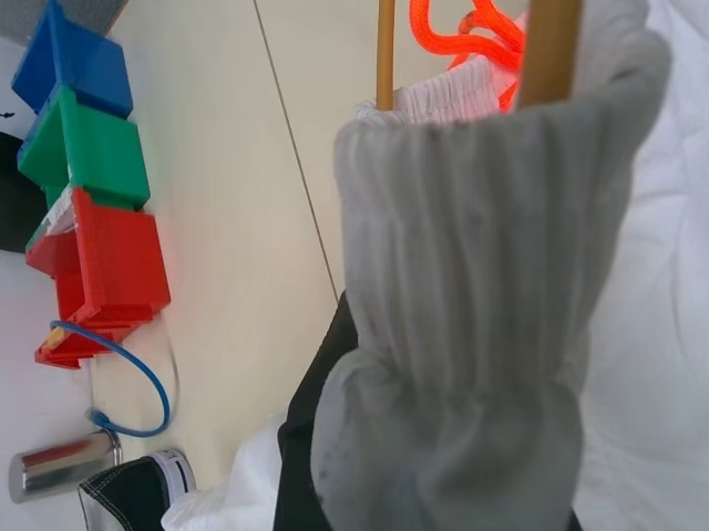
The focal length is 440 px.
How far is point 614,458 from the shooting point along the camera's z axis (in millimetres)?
170

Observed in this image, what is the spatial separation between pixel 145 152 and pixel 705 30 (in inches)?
19.23

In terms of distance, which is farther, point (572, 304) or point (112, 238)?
point (112, 238)

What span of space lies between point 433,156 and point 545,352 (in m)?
0.041

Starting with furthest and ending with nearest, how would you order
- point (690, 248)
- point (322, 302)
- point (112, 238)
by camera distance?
point (112, 238) > point (322, 302) > point (690, 248)

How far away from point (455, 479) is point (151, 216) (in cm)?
46.2

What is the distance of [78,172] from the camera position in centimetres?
41.2

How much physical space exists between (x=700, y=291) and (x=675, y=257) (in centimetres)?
1.5

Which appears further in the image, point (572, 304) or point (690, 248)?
point (690, 248)

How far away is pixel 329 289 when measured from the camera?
0.287 m

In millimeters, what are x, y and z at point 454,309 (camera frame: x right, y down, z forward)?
(18, 7, 77)

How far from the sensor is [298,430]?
67mm

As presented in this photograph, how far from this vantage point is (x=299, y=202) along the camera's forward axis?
0.310 m

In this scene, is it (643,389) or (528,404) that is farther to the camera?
(643,389)

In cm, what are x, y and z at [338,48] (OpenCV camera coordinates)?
(-1.1, -15.1, 29.5)

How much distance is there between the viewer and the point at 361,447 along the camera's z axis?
0.061 m

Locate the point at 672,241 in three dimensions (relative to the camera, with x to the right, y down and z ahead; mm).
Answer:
(122, -11, 166)

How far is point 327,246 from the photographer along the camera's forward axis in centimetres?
29.2

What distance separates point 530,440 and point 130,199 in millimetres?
483

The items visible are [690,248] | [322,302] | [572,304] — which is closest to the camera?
[572,304]

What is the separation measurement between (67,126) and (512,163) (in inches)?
19.29

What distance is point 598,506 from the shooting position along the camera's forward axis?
172 mm

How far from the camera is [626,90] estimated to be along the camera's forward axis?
97mm
